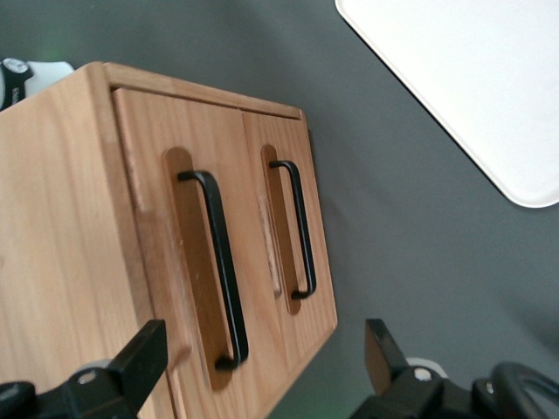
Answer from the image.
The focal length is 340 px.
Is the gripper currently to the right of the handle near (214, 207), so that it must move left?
yep
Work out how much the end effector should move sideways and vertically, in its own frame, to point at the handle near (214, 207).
left: 0.045 meters, then up: 0.041 meters
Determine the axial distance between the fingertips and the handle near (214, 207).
about 0.117 meters
